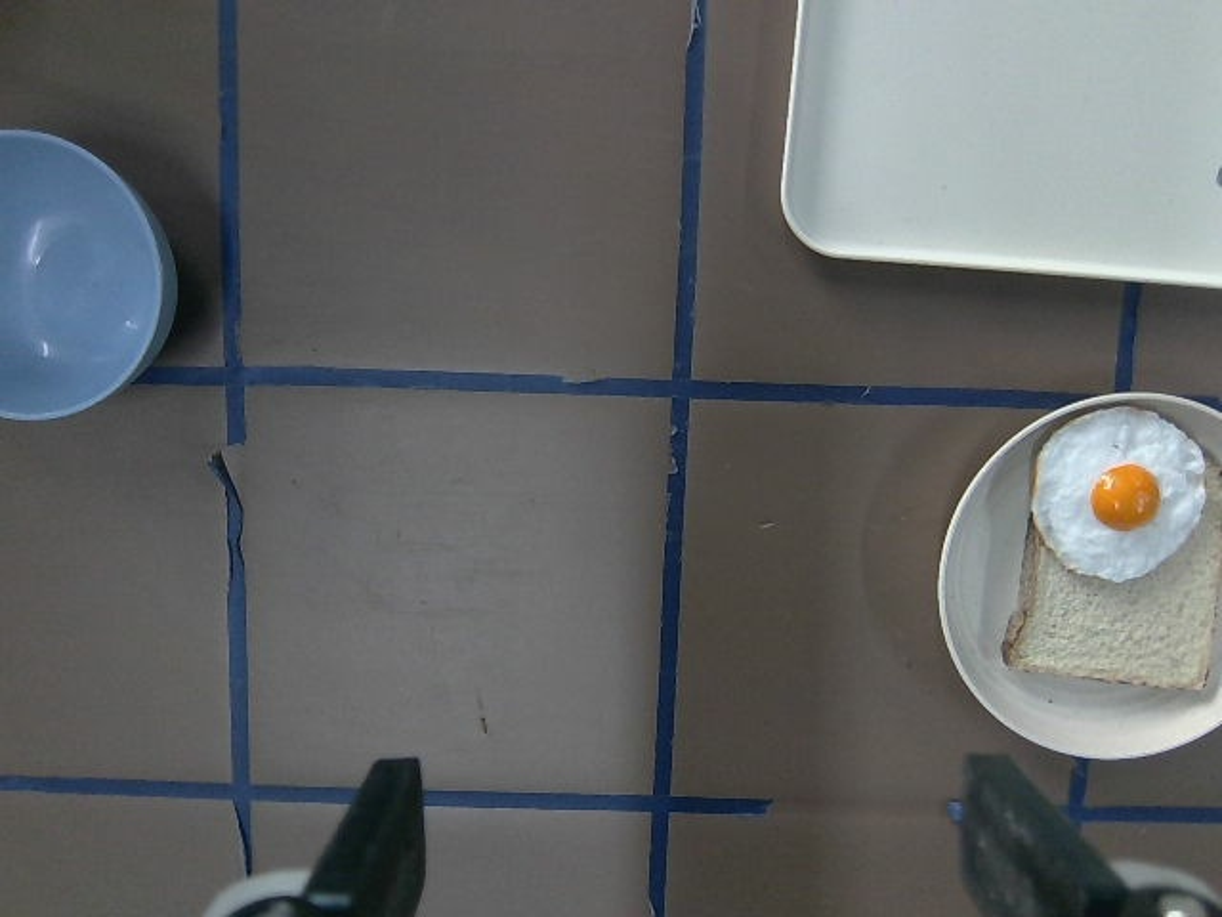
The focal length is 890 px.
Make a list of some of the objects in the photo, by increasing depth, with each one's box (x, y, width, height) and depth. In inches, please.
1. fried egg: [1033, 407, 172, 176], 18.0 in
2. blue bowl: [0, 130, 178, 290], 18.3 in
3. white tray: [781, 0, 441, 287], 18.3 in
4. bread slice: [1002, 464, 220, 226], 19.0 in
5. white plate: [939, 394, 283, 364], 19.4 in

